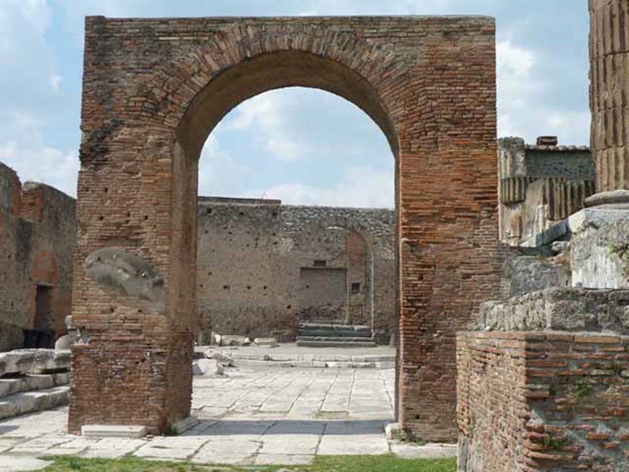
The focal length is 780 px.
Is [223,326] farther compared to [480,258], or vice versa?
[223,326]

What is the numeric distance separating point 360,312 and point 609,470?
2698 centimetres

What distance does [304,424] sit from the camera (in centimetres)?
1001

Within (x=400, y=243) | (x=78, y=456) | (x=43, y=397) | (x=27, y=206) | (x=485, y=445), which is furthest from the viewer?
(x=27, y=206)

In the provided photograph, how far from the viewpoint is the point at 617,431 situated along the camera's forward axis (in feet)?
12.4

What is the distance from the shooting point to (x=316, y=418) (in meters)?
10.6

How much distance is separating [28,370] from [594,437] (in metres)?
10.7

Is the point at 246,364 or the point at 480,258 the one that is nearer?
the point at 480,258

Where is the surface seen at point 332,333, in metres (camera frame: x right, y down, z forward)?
(0.60, 3.35, 26.83)

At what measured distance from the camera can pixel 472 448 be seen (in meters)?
5.42

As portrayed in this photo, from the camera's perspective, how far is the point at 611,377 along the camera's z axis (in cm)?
377

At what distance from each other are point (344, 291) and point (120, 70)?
24.5 meters

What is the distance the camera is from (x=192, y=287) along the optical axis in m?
10.5

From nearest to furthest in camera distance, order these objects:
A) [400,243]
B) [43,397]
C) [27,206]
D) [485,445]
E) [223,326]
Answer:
[485,445]
[400,243]
[43,397]
[27,206]
[223,326]

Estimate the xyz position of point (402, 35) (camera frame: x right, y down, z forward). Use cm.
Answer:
(104, -238, 924)

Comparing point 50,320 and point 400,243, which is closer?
point 400,243

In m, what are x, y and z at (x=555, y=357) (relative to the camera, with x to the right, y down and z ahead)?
(1.16, 0.59, 3.76)

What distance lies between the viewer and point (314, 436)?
9016 mm

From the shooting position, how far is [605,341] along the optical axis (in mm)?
3744

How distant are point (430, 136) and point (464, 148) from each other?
0.42 metres

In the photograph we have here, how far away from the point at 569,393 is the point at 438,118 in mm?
5683

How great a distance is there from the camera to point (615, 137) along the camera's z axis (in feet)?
27.7

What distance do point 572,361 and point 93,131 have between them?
703 cm
